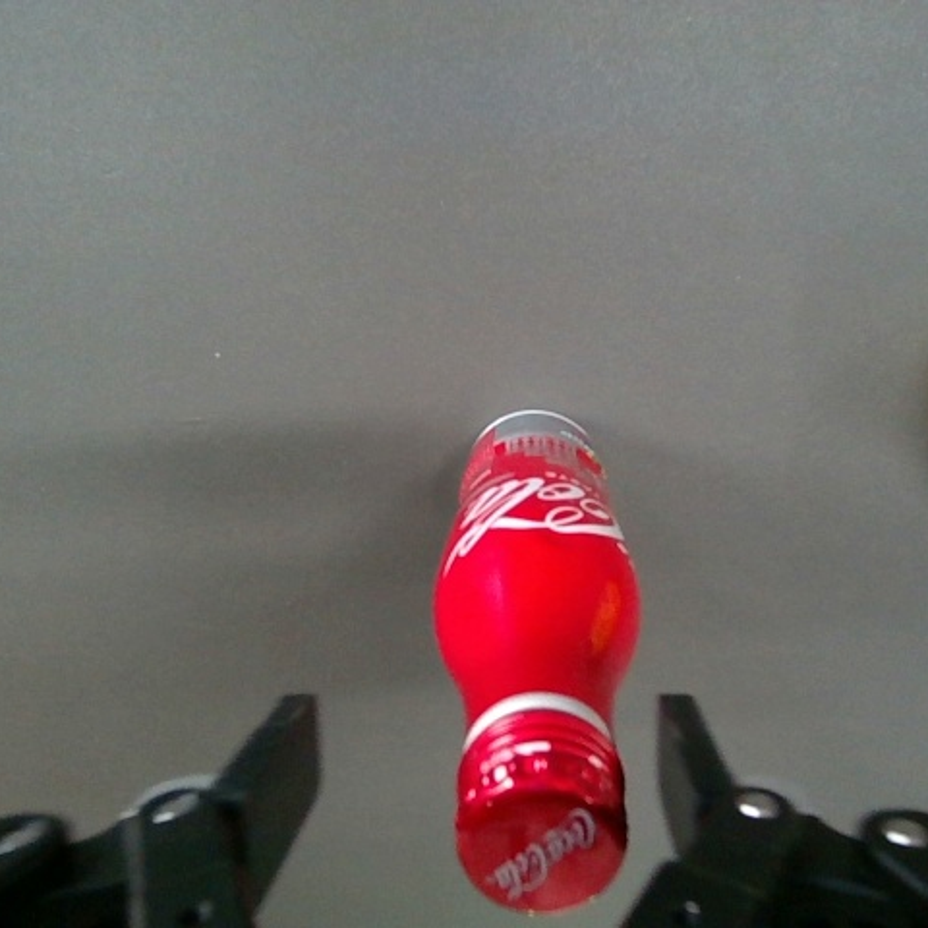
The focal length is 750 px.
Looking at this frame, how far are the fingertips from the red bottle located at <536, 590>? A rough figure will do.

3 cm.

